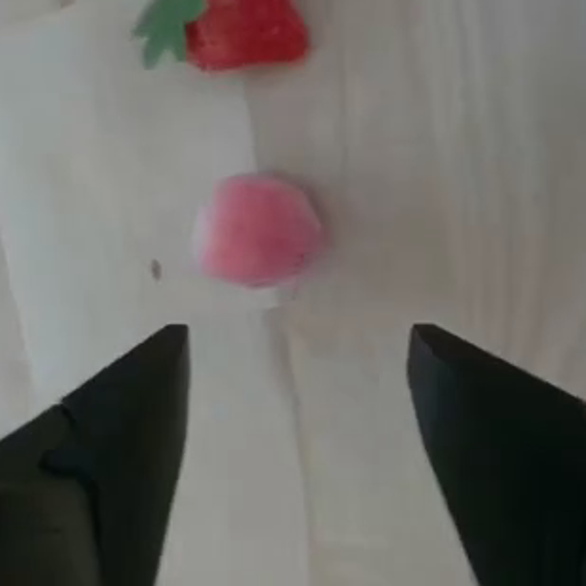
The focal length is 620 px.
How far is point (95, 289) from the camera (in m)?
0.199
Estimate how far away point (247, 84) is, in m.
0.171
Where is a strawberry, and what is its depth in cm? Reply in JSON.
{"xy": [219, 19], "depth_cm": 14.3}
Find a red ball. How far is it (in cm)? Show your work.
Position in the image: (256, 238)
Opposite edges: (196, 231), (323, 231)
Apparent size = 323 - 196 = 127 px
Physical size ≈ 3.4 cm
Depth = focal length * physical size / apparent size = 620 * 3.4 / 127 = 16.6 cm
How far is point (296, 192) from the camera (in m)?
0.163
